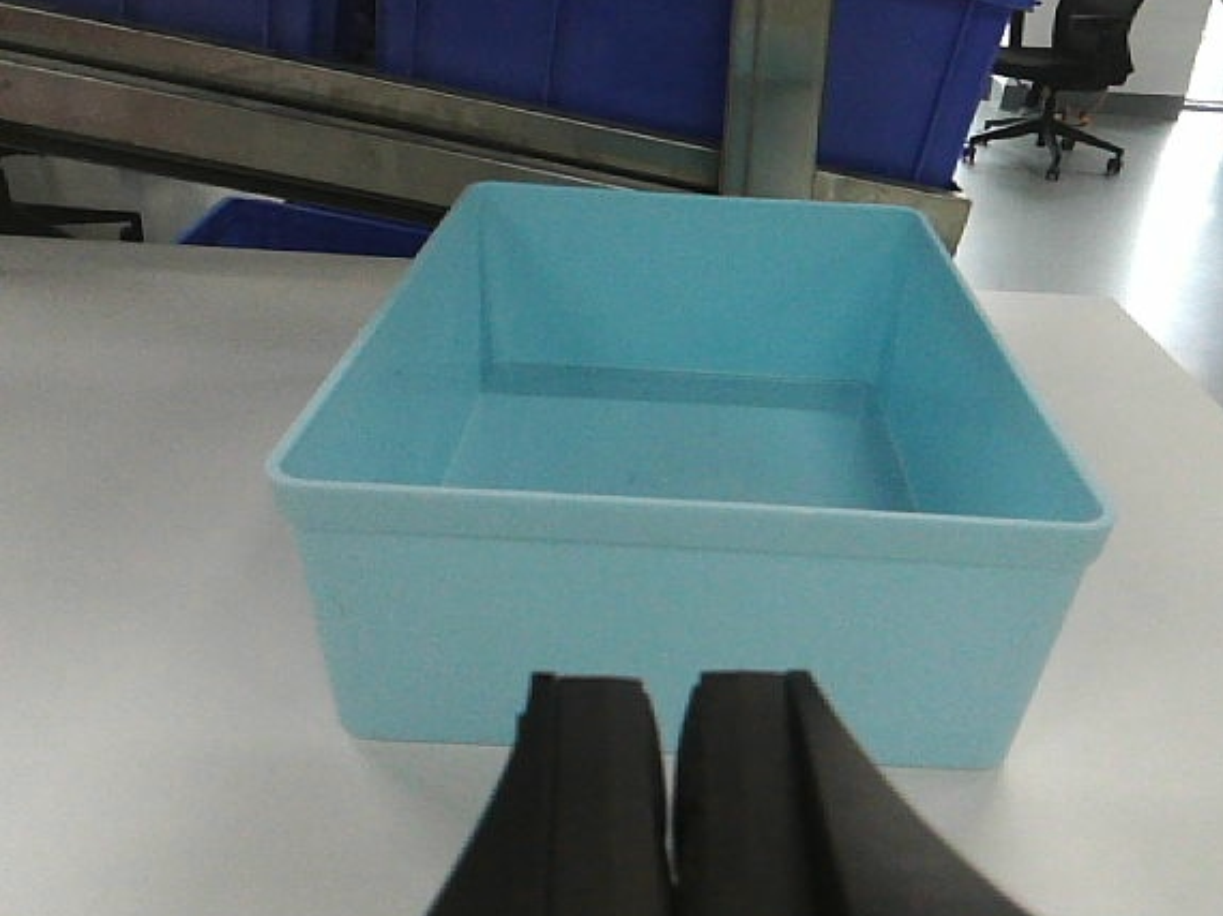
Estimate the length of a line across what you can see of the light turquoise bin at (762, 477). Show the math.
True span ≈ 23.9 cm
Endpoints: (274, 453), (1101, 495)
Span in pixels = sqrt((1101 - 274)^2 + (495 - 453)^2) = 828 px
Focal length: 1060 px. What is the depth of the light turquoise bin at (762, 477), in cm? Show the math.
Depth = focal length * true span / span in pixels = 1060 * 23.9 / 828 = 30.6 cm
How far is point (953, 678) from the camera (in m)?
0.339
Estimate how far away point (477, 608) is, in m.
0.322
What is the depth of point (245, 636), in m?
0.393
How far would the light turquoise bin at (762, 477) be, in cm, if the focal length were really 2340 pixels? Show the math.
Depth = focal length * true span / span in pixels = 2340 * 23.9 / 828 = 67.5 cm
